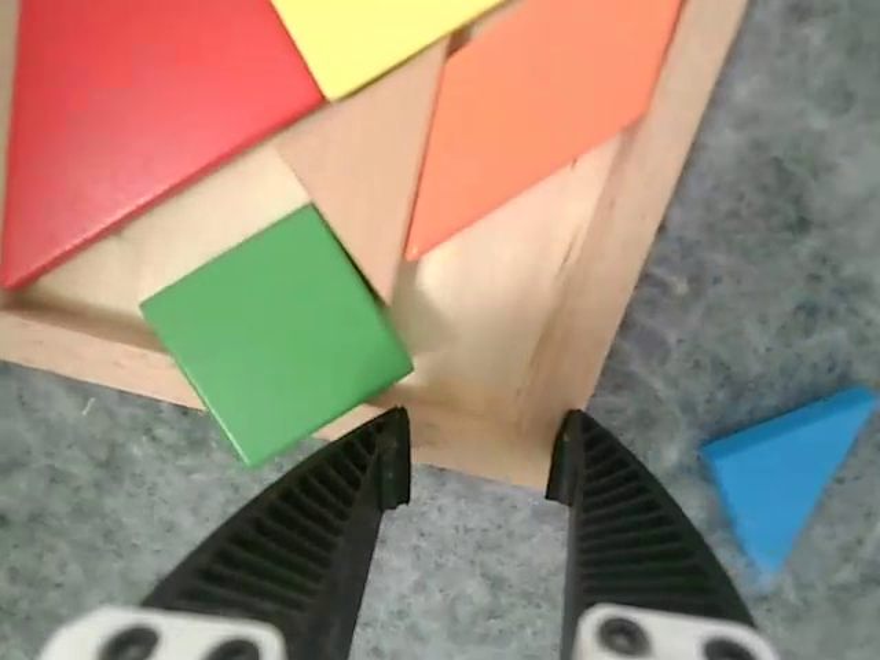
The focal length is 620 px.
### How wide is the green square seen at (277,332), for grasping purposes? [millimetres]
roughly 37 millimetres

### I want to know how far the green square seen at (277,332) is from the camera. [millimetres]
roughly 114 millimetres

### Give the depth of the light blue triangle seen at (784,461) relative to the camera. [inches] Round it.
roughly 5 inches

